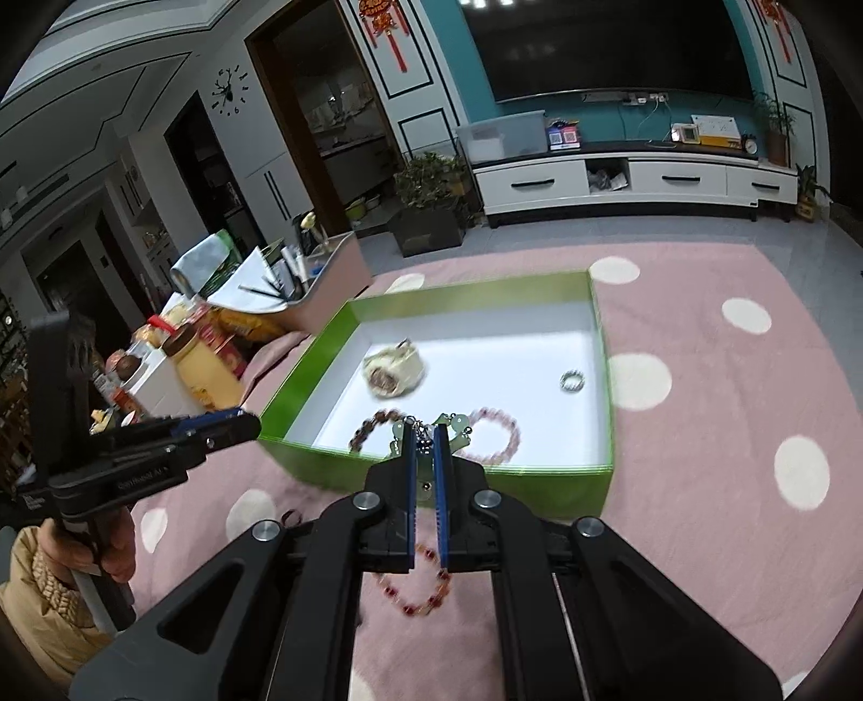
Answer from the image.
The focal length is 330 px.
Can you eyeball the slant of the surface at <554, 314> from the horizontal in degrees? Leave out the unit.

88

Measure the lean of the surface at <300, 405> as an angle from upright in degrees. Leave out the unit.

1

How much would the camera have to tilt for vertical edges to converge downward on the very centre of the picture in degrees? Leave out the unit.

53

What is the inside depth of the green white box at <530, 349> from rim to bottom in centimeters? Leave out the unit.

7.2

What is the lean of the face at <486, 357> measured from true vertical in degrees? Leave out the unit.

88

